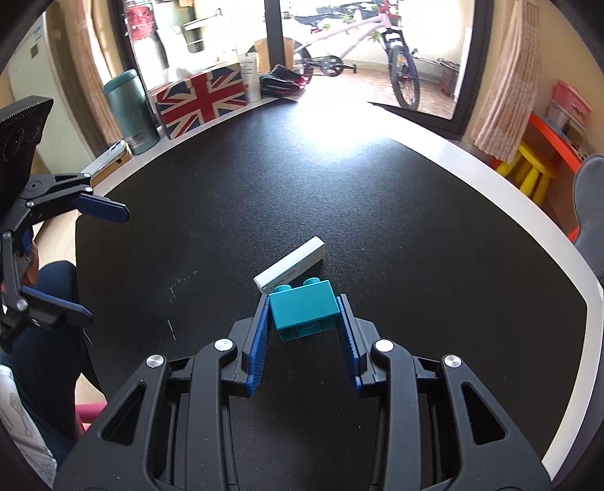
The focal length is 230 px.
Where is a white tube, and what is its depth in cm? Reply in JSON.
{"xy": [250, 77], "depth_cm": 35.0}
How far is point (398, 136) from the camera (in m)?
0.295
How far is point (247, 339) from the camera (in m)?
0.083
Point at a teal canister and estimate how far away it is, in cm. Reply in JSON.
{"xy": [130, 111], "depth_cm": 26.4}
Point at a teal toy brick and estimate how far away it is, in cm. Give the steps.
Position in the image: (304, 309)
Endpoints: (272, 320), (336, 299)
Size in the image = √((336 - 272)² + (320 - 299)²) = 67 px
Physical size ≈ 3.2 cm
Distance = focal length · physical size / size in the image = 230 · 3.2 / 67 = 11.0 cm
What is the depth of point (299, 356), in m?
0.142
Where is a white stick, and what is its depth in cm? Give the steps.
Position in the image: (289, 270)
Endpoints: (258, 289), (324, 244)
Size in the image = √((324 - 258)² + (289 - 244)²) = 80 px
Physical size ≈ 5.7 cm
Distance = focal length · physical size / size in the image = 230 · 5.7 / 80 = 16.4 cm
